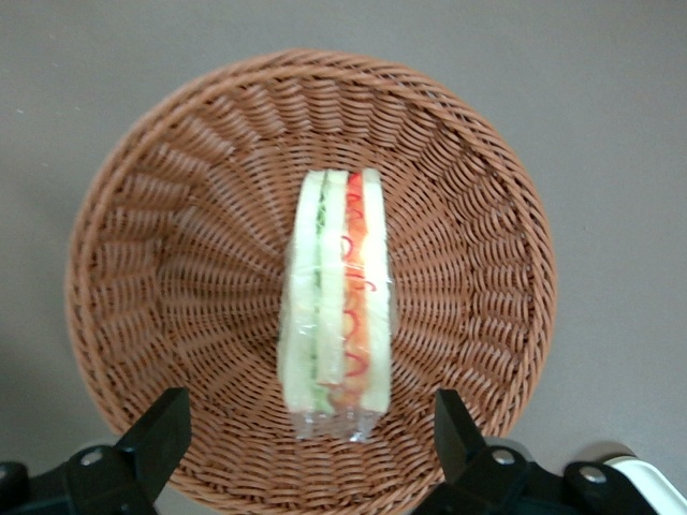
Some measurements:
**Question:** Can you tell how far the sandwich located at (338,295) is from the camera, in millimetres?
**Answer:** approx. 203 millimetres

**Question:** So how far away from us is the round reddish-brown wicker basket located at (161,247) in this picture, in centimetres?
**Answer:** approx. 27.8 centimetres

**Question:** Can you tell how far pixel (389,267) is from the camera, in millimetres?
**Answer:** approx. 284 millimetres

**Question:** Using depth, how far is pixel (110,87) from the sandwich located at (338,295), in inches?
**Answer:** approx. 8.5 inches

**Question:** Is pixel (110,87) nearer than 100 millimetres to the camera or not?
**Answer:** nope

